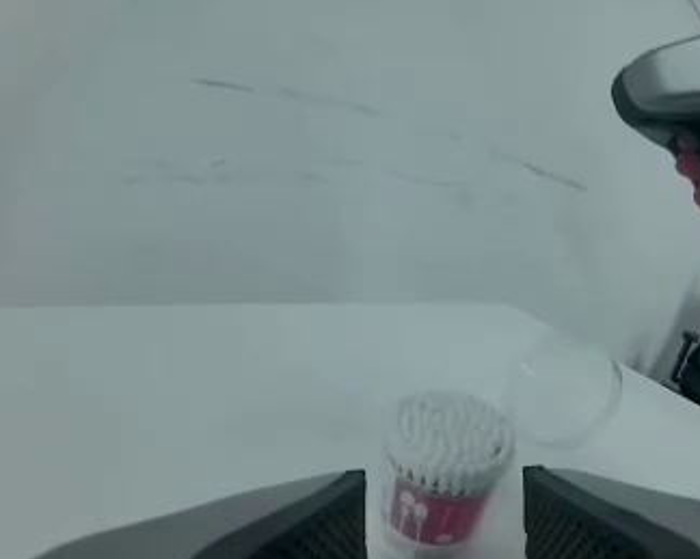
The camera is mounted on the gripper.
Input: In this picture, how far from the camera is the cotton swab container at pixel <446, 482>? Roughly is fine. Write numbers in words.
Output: Four inches
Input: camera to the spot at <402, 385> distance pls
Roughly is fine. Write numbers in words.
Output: Eleven inches
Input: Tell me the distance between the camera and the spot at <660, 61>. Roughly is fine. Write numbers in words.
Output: Three inches
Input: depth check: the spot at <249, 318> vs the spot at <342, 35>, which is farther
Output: The spot at <342, 35>
